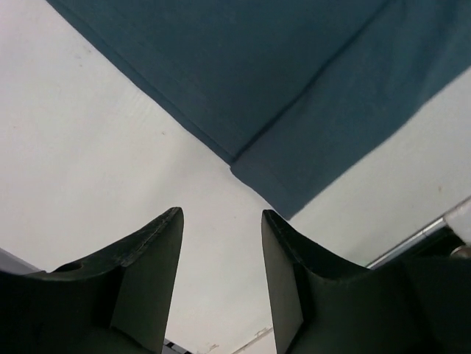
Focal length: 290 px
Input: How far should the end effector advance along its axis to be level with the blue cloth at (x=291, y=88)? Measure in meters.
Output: 0.110 metres
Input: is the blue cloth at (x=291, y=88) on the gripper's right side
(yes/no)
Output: yes
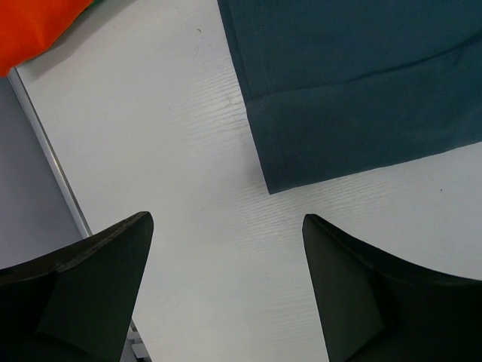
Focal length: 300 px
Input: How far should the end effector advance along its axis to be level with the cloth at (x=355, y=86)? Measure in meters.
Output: 0.132 metres
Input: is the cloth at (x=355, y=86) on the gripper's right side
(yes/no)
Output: yes
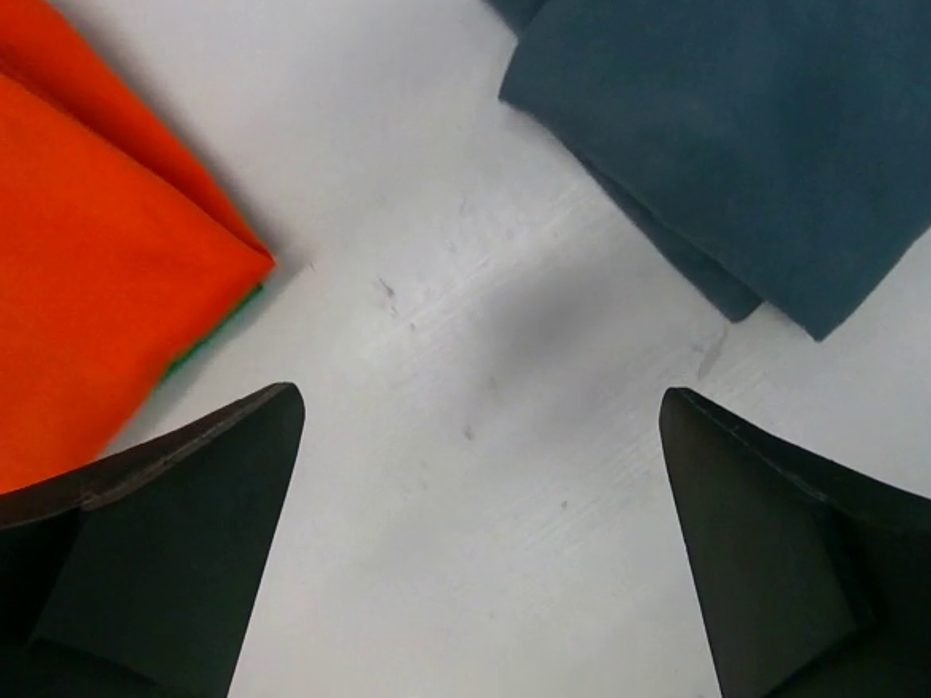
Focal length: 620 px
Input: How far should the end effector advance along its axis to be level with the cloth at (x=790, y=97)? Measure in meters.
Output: 0.171 metres
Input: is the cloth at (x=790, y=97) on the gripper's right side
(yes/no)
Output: yes
